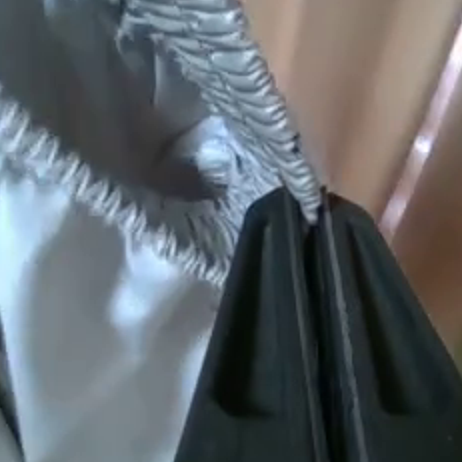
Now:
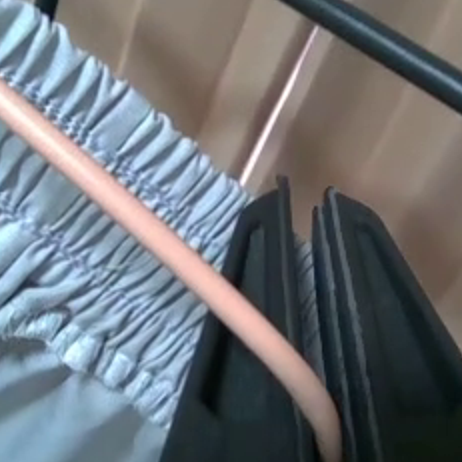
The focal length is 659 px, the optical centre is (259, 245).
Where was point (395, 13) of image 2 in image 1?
out of view
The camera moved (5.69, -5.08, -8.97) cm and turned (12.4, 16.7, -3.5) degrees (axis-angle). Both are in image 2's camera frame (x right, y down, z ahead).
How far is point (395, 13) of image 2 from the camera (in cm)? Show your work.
In image 1: out of view, so can't triangulate
Estimated depth: about 63.1 cm
